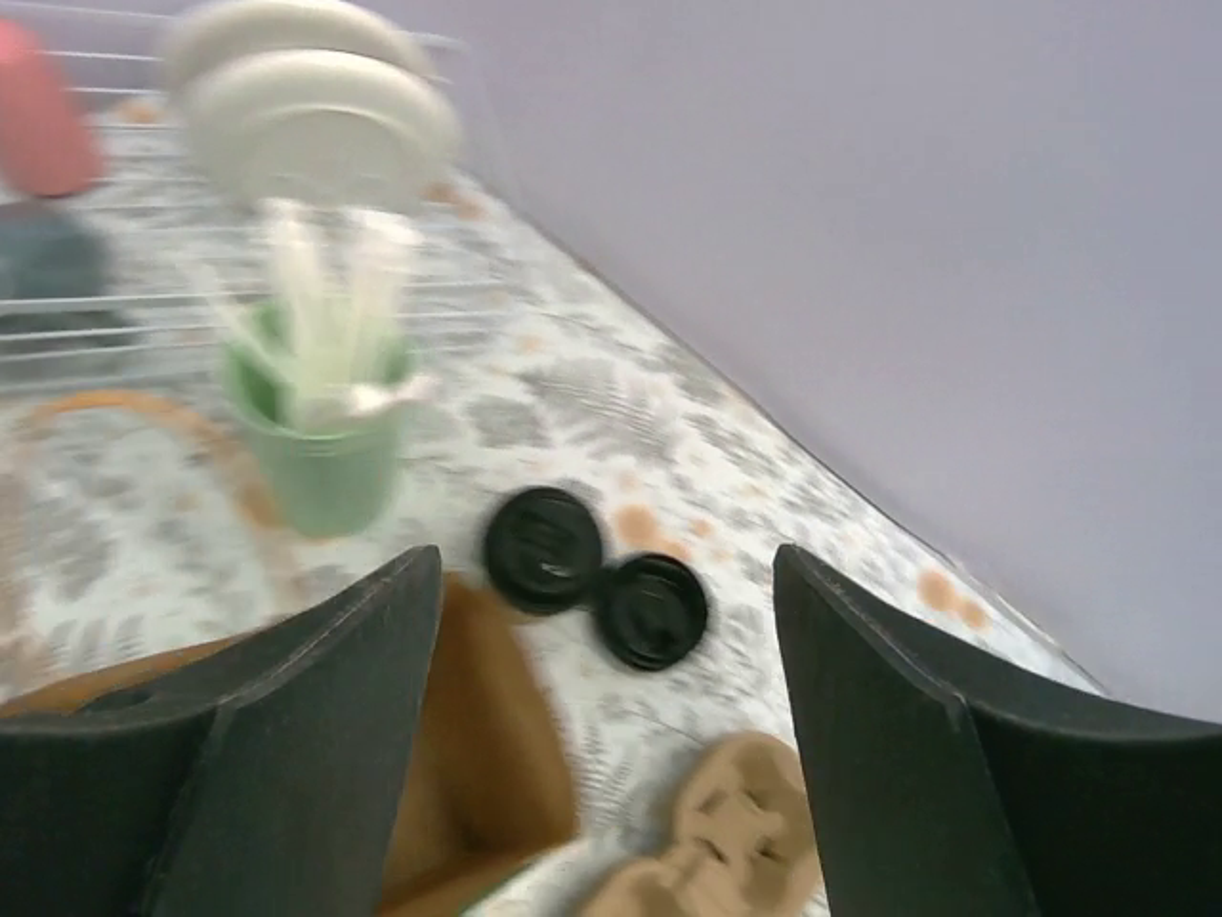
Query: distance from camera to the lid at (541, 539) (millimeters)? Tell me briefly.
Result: The depth of the lid at (541, 539) is 490mm.
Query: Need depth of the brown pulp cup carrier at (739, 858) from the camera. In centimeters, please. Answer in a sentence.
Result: From where the picture was taken, the brown pulp cup carrier at (739, 858) is about 51.2cm away.
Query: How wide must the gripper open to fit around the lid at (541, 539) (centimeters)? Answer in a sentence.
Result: The real-world width of the lid at (541, 539) is close to 8.0cm.
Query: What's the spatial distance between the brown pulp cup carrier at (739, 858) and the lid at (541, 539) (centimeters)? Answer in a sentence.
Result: In the real scene, the brown pulp cup carrier at (739, 858) and the lid at (541, 539) are separated by 26.0cm, point to point.
